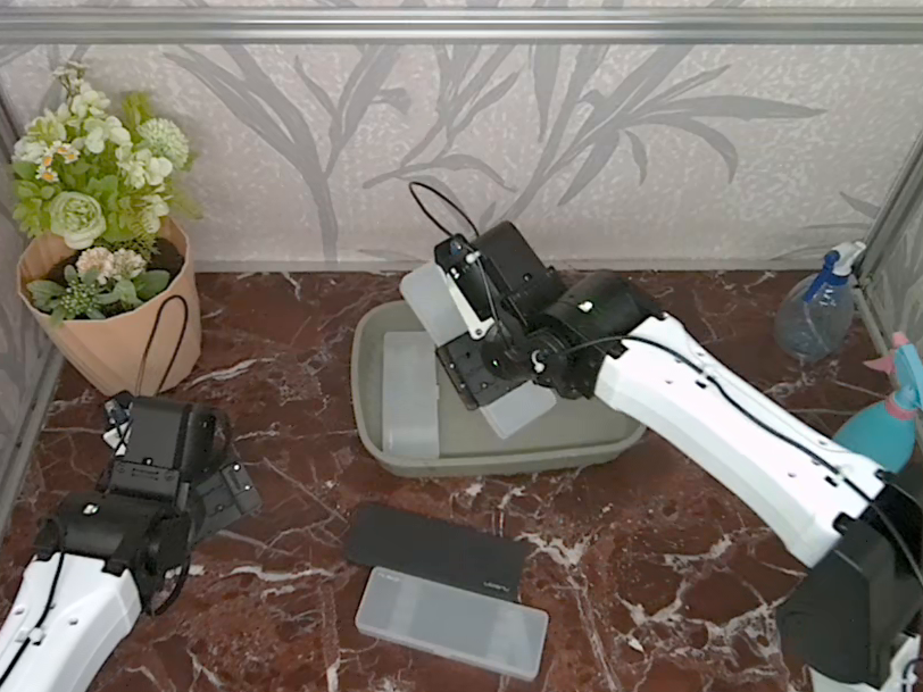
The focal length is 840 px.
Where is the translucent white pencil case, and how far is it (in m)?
(408, 392), 1.066 m
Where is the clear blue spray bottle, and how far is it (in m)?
(814, 323), 1.149 m
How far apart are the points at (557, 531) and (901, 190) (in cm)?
68.1
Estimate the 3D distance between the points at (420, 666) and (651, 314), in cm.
48.8
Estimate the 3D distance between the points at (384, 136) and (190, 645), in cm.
66.4
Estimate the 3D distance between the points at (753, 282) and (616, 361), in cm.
75.3
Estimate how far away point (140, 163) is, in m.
0.903
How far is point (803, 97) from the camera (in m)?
1.070
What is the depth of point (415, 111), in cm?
108.0
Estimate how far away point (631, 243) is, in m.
1.255
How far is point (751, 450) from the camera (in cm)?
52.0
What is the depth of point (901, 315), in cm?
121.0
